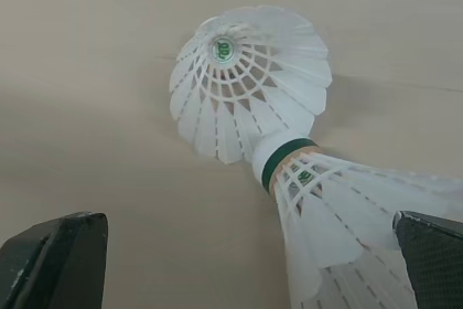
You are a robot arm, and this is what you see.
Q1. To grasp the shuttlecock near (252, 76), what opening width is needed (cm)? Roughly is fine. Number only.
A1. 7

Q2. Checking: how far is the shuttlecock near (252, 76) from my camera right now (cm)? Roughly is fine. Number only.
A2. 19

